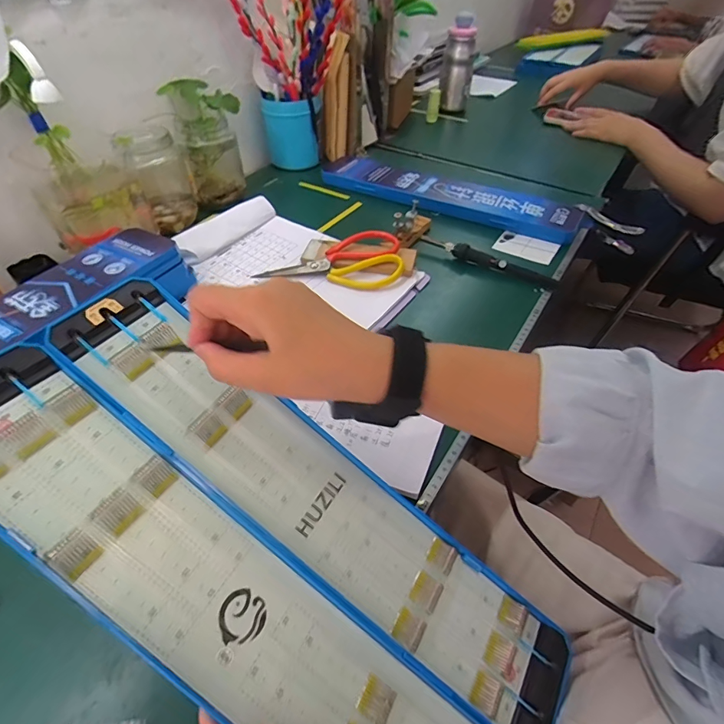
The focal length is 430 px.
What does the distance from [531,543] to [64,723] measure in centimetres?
37.4

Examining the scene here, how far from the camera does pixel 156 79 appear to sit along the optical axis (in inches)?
25.76

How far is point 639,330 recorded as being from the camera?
66.09 inches

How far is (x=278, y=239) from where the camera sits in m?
0.654

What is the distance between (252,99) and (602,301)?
1404mm

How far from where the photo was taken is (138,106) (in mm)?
633

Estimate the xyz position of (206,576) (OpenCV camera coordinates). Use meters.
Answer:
(-0.097, 0.134, 0.266)

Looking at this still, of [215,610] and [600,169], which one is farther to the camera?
[600,169]

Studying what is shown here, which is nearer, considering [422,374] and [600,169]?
[422,374]

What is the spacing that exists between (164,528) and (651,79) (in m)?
1.439

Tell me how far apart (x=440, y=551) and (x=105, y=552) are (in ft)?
0.760

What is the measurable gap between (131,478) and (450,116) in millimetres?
1158

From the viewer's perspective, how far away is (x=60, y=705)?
0.872 feet

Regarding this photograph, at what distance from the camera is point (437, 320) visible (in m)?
0.531

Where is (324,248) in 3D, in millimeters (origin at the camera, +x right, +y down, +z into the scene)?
(-55, -165, 620)

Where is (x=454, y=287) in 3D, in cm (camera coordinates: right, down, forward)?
(12.4, -9.9, 57.1)

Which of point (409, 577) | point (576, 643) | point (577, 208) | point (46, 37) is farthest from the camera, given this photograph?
point (577, 208)

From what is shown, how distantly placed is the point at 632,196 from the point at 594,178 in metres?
0.131

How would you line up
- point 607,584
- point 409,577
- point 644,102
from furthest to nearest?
point 644,102 → point 607,584 → point 409,577

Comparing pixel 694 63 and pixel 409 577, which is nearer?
pixel 409 577

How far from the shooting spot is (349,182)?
0.777 m

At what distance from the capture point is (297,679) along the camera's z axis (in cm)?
26.0

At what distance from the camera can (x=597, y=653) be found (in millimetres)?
352
